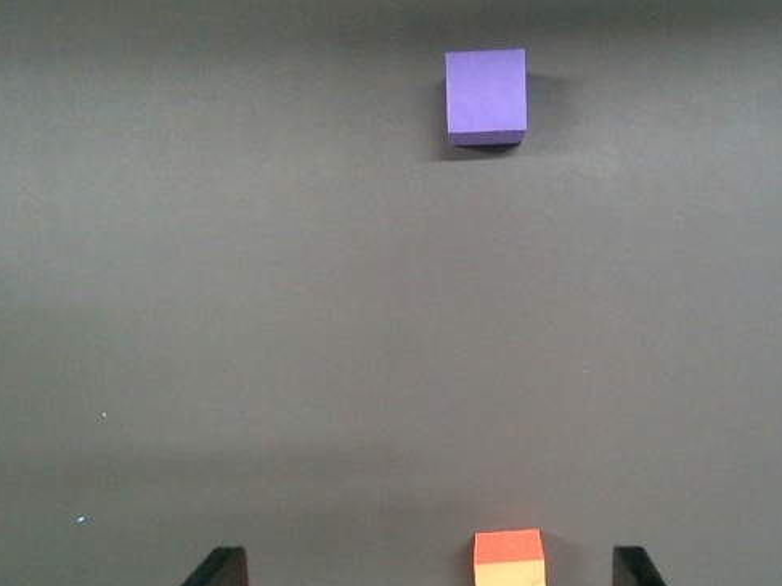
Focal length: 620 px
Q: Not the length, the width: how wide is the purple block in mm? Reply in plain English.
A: I'd put it at 62mm.
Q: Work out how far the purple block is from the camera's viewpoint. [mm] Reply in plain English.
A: The depth is 471mm.
